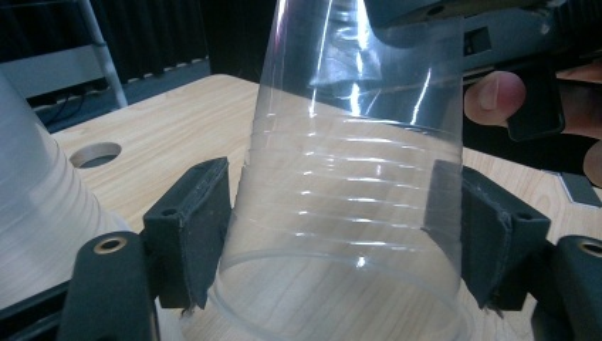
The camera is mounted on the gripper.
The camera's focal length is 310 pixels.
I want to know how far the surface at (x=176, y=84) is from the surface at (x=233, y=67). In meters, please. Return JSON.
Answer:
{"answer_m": 0.82}
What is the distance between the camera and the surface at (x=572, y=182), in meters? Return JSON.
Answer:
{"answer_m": 0.29}
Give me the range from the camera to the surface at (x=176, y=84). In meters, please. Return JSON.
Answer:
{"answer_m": 2.04}
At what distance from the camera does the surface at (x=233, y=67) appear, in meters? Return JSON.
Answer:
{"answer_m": 1.42}
